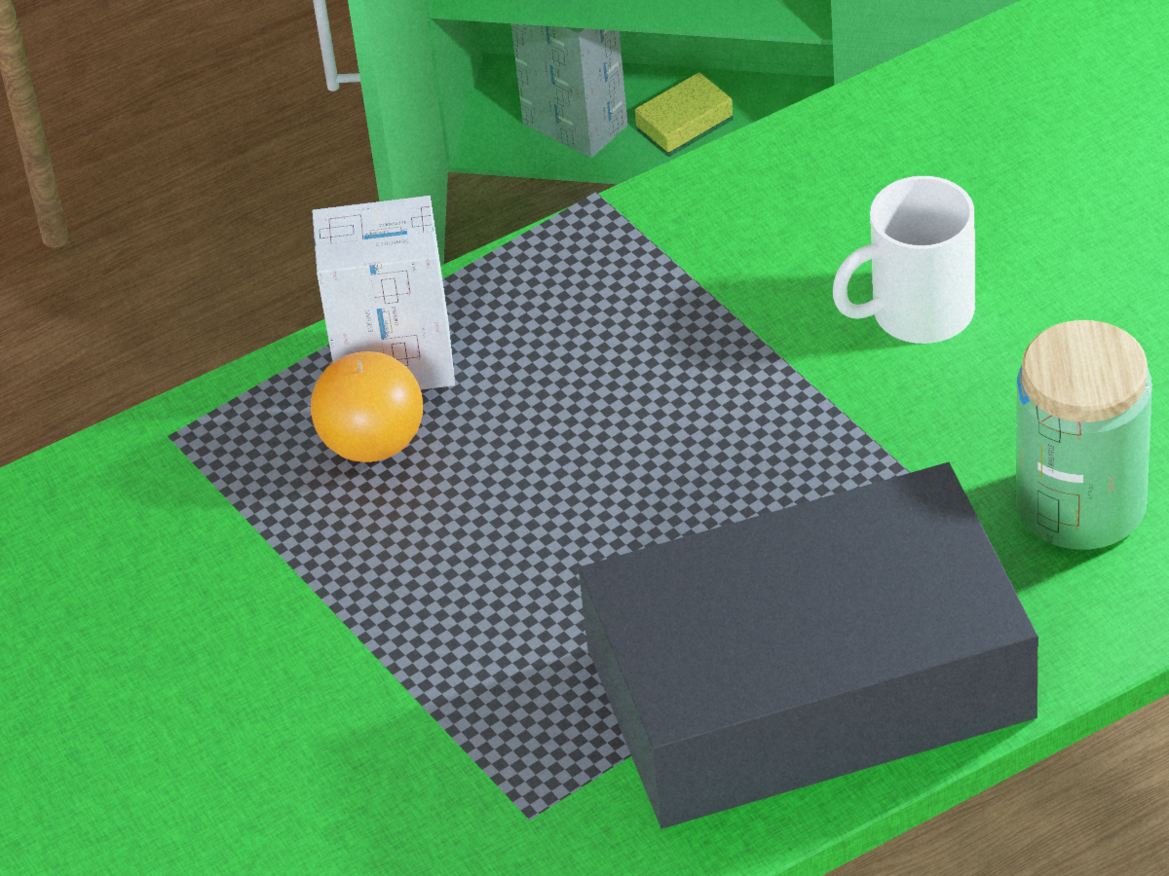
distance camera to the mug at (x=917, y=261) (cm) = 280
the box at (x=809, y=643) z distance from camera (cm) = 258
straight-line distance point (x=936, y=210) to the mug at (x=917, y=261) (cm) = 7
